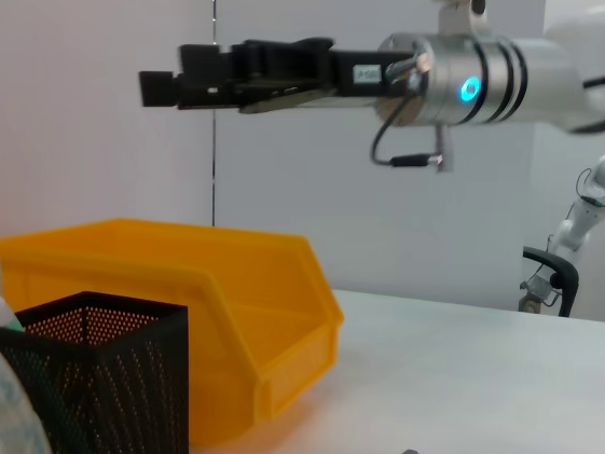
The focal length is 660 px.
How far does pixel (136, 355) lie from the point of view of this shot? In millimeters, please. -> 309
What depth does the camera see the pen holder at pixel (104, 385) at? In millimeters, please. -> 290
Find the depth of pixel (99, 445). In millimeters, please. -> 292
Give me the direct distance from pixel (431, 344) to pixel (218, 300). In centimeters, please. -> 31.3
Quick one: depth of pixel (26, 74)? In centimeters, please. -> 56.9
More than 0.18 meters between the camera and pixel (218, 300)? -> Yes
